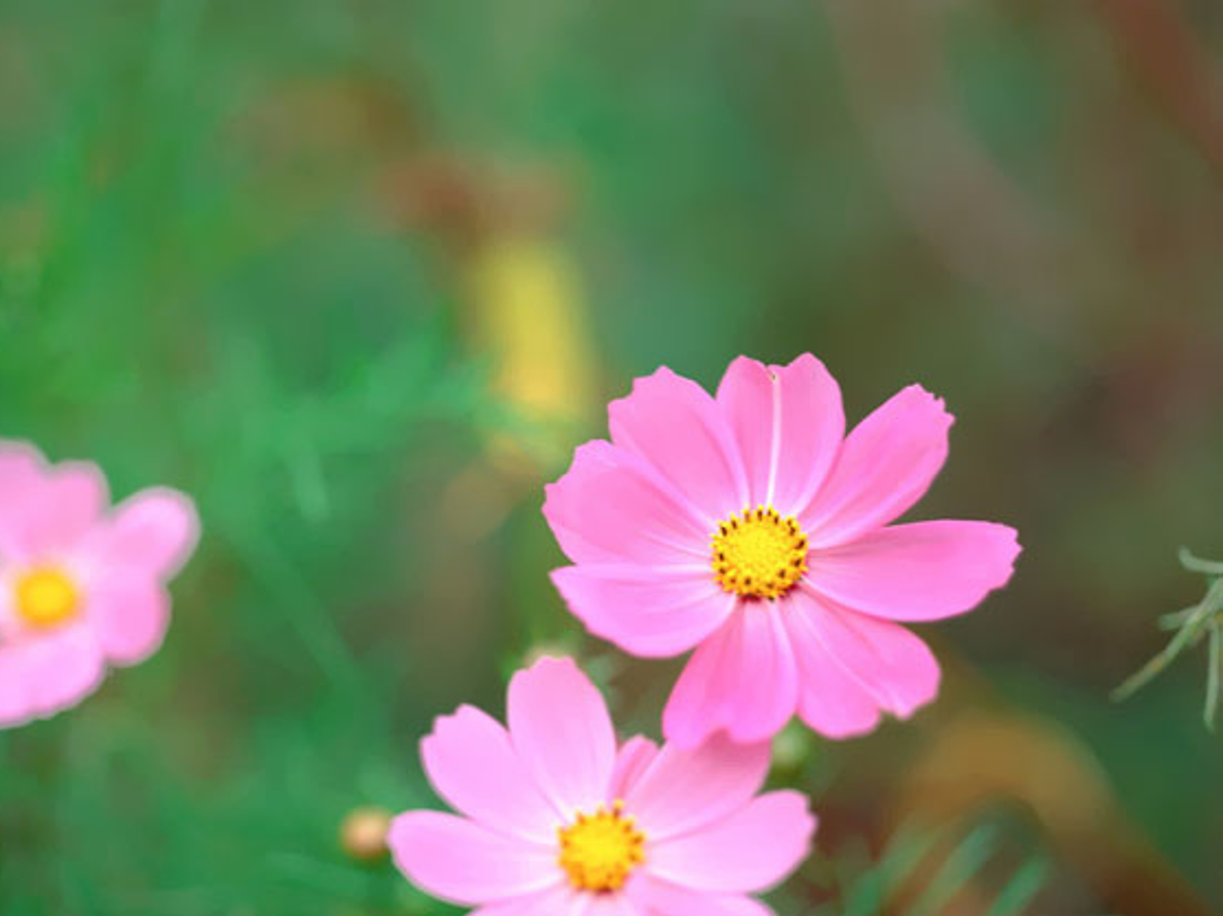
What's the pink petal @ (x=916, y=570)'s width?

1.3 cm

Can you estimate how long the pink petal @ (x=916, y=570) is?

2.9 cm

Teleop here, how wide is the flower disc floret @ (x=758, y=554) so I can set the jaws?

1.3 cm

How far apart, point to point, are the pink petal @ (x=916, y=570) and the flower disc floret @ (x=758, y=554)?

2.3 cm

